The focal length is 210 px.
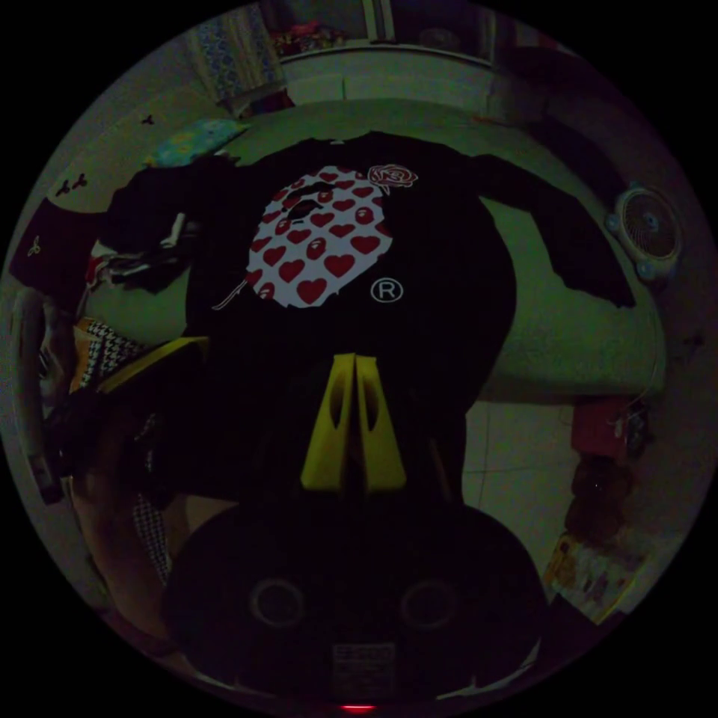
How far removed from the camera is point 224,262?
36.7 centimetres

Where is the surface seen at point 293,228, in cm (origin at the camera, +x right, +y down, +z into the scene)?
(-14.2, -28.5, 36.5)

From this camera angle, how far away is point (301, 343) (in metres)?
0.306

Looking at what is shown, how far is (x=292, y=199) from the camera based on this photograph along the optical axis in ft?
1.285

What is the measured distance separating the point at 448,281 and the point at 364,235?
17.4 centimetres

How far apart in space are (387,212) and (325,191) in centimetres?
17.0

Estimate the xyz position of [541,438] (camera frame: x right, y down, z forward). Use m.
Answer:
(0.944, 0.377, 0.816)

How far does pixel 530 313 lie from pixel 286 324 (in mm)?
421

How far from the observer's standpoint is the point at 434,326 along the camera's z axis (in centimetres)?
29.2

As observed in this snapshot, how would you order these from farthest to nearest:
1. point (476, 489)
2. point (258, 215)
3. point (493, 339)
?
1. point (476, 489)
2. point (258, 215)
3. point (493, 339)

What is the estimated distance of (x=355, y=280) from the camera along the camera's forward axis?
0.322 m

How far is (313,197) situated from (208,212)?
307 millimetres

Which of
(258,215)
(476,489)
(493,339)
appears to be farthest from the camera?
(476,489)

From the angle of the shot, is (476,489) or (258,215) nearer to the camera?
(258,215)

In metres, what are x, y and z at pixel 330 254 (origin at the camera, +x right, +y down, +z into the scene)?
(-0.057, -0.198, 0.338)

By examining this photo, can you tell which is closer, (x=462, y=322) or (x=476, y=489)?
(x=462, y=322)

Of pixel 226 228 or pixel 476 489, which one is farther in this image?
pixel 476 489

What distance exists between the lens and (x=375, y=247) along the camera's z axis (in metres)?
0.333

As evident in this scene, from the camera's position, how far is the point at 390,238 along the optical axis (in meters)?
0.334

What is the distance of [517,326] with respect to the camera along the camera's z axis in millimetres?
295

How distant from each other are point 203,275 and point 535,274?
27.45 inches

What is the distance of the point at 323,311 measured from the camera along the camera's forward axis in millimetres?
316

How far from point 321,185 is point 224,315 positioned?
382mm
